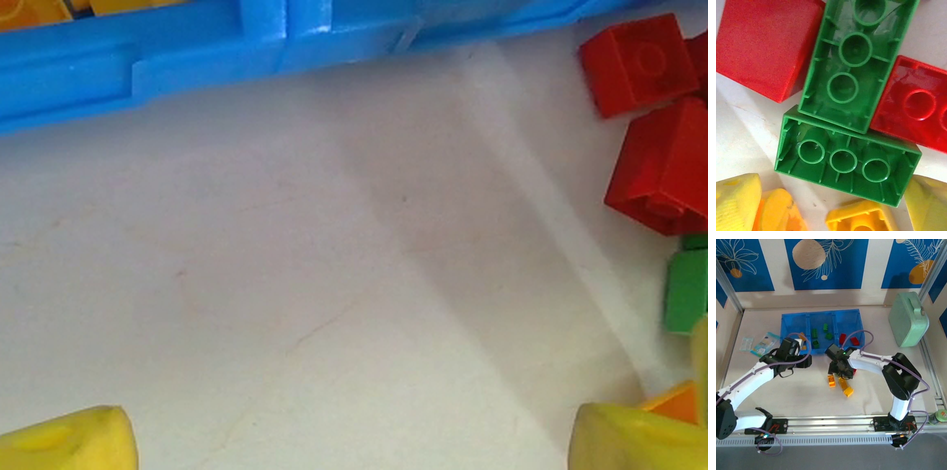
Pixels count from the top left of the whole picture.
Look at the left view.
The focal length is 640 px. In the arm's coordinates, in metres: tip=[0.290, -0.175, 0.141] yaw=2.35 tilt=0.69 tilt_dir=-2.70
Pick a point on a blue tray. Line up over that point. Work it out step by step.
Blue tray: at (227, 56)
Spot straight below the gripper: (254, 376)
Gap right in the image ≈ -0.015 m
Gap up in the image ≈ 0.089 m
Image right, in the arm's axes = (cos(yaw), sin(yaw)) = (cos(2.35), sin(2.35)) = (-0.703, 0.711)
Image up, in the arm's axes = (-sin(yaw), cos(yaw)) = (-0.711, -0.703)
Move = gap right * image right + gap up * image up = -0.015 * (-0.703, 0.711) + 0.089 * (-0.711, -0.703) = (-0.053, -0.073) m
Target = tip + move = (0.290, -0.175) + (-0.053, -0.073) = (0.237, -0.248) m
Length of the move = sqrt((-0.053)^2 + (-0.073)^2) = 0.090 m
Already lined up (within 0.02 m)? 0.090 >= 0.02, so no
